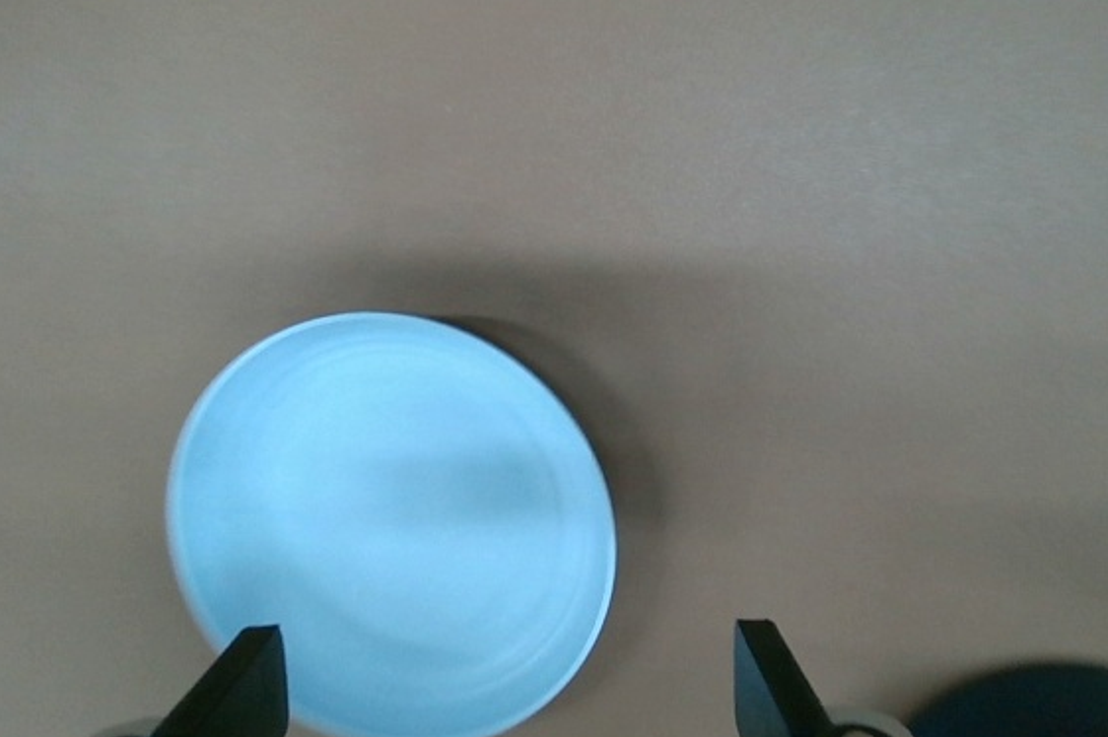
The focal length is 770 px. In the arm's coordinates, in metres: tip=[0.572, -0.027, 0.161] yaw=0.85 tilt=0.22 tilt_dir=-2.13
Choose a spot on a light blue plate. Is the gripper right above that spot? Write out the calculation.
Light blue plate: at (387, 495)
Going straight down, the gripper lands at: (617, 441)
Offset right in the image ≈ -0.103 m
Offset up in the image ≈ -0.028 m
Image right, in the arm's axes = (cos(yaw), sin(yaw)) = (cos(0.85), sin(0.85)) = (0.660, 0.751)
Image up, in the arm's axes = (-sin(yaw), cos(yaw)) = (-0.751, 0.660)
Move = offset right × image right + offset up × image up = -0.103 × (0.660, 0.751) + (-0.028) × (-0.751, 0.660) = (-0.047, -0.096) m
Goal = tip + move = (0.572, -0.027) + (-0.047, -0.096) = (0.525, -0.123) m
Distance to move = √((-0.047)² + (-0.096)²) = 0.107 m
Lined up (within 0.02 m)? 0.107 ≥ 0.02, so no
